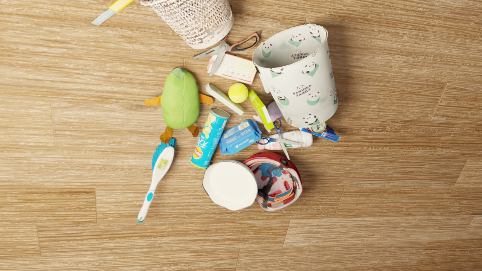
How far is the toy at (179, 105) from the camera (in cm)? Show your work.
Edges: (203, 94), (162, 142)
Actual size across the view ~ 20.4 cm
Apparent size = sqrt((203 - 162)**2 + (142 - 94)**2) = 63 px
Focal length ~ 350 px
Depth = focal length * actual size / apparent size = 350 * 20.4 / 63 = 113.3 cm
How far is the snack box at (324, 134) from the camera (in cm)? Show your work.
Edges: (301, 128), (338, 139)
Actual size across the view ~ 14.0 cm
Apparent size = sqrt((338 - 301)**2 + (139 - 128)**2) = 39 px
Depth = focal length * actual size / apparent size = 350 * 14.0 / 39 = 125.6 cm
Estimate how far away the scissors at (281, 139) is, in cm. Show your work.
Edges: (271, 122), (301, 144)
Actual size across the view ~ 13.3 cm
Apparent size = sqrt((301 - 271)**2 + (144 - 122)**2) = 37 px
Depth = focal length * actual size / apparent size = 350 * 13.3 / 37 = 125.8 cm
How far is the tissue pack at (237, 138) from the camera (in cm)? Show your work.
Edges: (219, 148), (258, 127)
Actual size across the view ~ 15.5 cm
Apparent size = sqrt((258 - 219)**2 + (148 - 127)**2) = 44 px
Depth = focal length * actual size / apparent size = 350 * 15.5 / 44 = 123.3 cm
